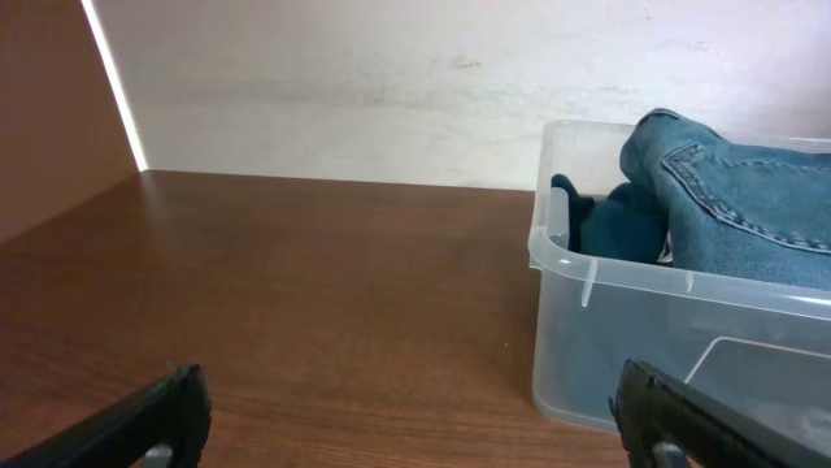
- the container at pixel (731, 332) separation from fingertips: 7.4 inches
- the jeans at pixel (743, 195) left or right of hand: right
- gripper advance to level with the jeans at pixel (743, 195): 7.3 inches
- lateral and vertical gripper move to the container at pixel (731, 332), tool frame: right 6.0 inches, down 2.3 inches
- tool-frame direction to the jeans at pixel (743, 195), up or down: down
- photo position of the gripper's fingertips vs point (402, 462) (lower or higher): higher
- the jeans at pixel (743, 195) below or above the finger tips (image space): above
